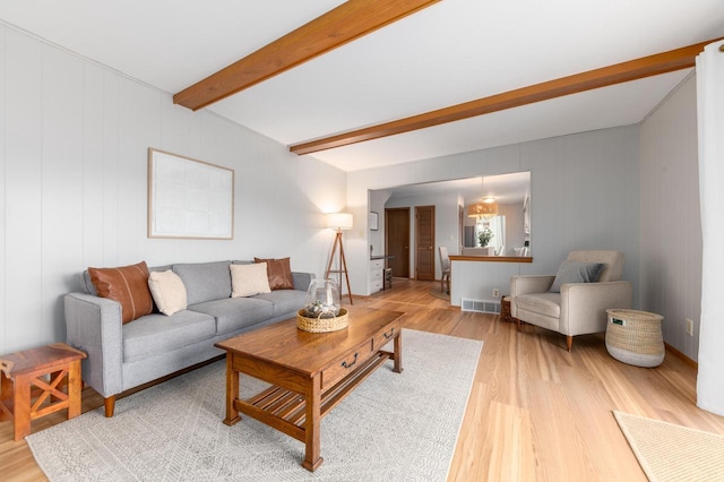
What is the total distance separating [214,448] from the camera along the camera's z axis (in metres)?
1.40

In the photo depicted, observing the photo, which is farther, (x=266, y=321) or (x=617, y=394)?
(x=266, y=321)

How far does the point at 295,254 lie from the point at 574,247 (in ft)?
12.3

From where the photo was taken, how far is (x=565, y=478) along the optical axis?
1241 mm

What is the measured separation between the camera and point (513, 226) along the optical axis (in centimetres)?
877

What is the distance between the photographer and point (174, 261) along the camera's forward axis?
2836 mm

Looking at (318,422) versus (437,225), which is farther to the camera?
(437,225)

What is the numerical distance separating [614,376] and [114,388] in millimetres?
3399

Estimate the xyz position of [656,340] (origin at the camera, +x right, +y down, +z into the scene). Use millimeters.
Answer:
(2350, 789, 2299)

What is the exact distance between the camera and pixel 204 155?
308 centimetres

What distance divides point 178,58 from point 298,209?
2.36 m

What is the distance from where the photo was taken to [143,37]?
78.8 inches

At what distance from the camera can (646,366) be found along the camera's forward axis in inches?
91.2

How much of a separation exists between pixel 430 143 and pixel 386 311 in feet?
8.68

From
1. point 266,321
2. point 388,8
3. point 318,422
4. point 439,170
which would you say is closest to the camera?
point 318,422

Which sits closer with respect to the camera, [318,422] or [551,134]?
[318,422]

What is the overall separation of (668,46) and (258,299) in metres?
3.81

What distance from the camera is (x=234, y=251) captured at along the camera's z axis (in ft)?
11.2

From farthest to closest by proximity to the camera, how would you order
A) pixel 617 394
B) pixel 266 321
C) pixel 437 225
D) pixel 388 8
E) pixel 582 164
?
pixel 437 225 > pixel 582 164 > pixel 266 321 > pixel 617 394 > pixel 388 8

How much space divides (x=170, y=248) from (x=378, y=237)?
5.41 metres

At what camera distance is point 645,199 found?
3191 millimetres

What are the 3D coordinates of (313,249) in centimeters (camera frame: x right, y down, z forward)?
(-78, 14, 468)

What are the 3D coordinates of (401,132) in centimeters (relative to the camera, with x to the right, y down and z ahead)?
(48, -132, 351)
